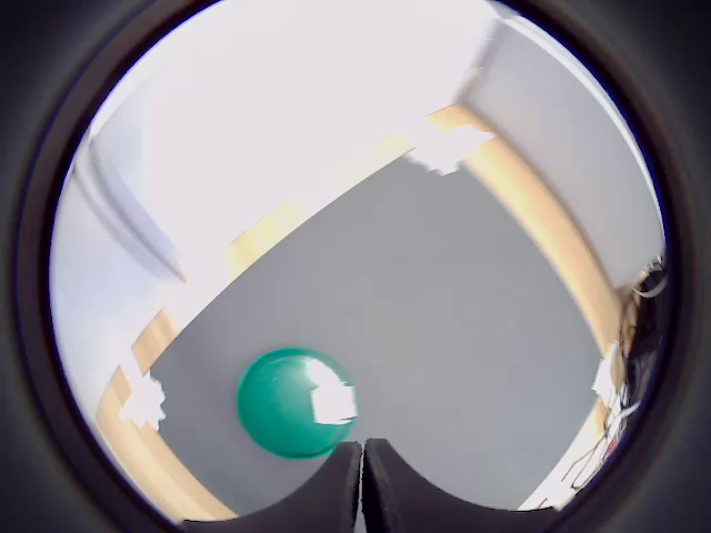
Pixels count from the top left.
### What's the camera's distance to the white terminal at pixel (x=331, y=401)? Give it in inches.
8.1

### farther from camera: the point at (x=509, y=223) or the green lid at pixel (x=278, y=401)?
point at (x=509, y=223)

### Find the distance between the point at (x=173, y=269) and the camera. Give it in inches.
7.7

